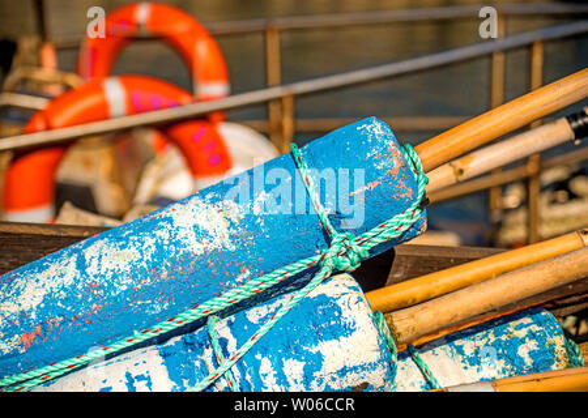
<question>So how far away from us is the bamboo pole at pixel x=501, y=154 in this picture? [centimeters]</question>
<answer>Roughly 97.0 centimeters</answer>
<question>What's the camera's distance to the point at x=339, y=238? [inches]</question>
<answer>Roughly 35.2 inches</answer>
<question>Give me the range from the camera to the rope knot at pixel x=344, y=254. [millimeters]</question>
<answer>Roughly 908 millimeters</answer>
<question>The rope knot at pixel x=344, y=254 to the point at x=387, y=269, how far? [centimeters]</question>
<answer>Roughly 16.5 centimeters</answer>
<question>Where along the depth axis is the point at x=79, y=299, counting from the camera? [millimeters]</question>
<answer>Roughly 882 millimeters</answer>
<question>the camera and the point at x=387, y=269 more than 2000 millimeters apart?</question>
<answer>No</answer>
